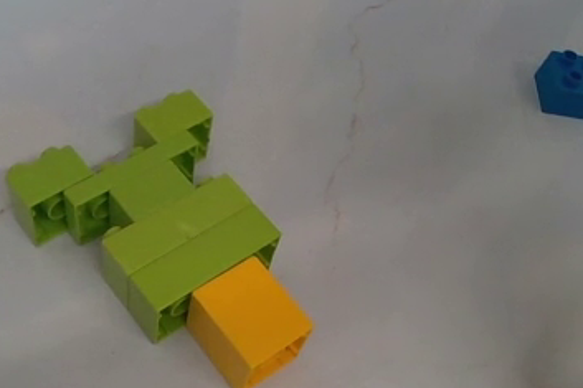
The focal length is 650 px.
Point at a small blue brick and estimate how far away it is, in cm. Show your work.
Location: (573, 86)
Endpoints: (568, 116), (579, 54)
Size in the image = sqrt((579 - 568)^2 + (116 - 54)^2) = 63 px
True size ≈ 3.5 cm
Depth = focal length * true size / size in the image = 650 * 3.5 / 63 = 36.1 cm
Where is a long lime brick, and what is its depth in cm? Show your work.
Location: (159, 291)
Endpoints: (135, 315), (272, 223)
Size in the image = sqrt((272 - 135)^2 + (315 - 223)^2) = 165 px
True size ≈ 6.8 cm
Depth = focal length * true size / size in the image = 650 * 6.8 / 165 = 26.8 cm
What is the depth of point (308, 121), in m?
0.34
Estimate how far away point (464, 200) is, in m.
0.33
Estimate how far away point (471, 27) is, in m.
0.40
